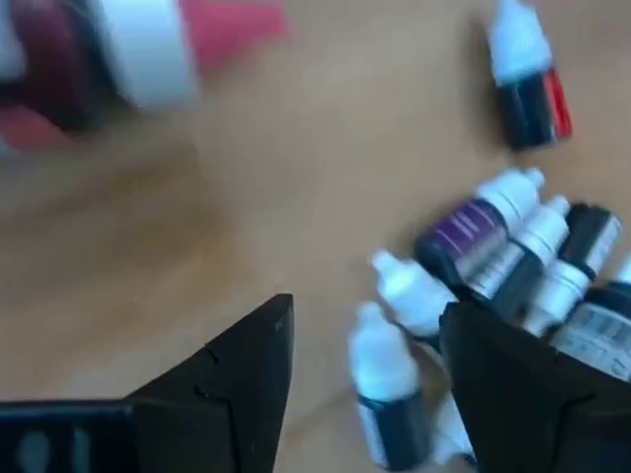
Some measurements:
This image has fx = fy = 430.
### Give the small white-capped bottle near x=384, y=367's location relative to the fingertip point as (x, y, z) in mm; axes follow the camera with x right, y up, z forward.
(5, -16, 9)

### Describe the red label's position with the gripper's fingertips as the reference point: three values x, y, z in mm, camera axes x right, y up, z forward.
(63, 56, 24)

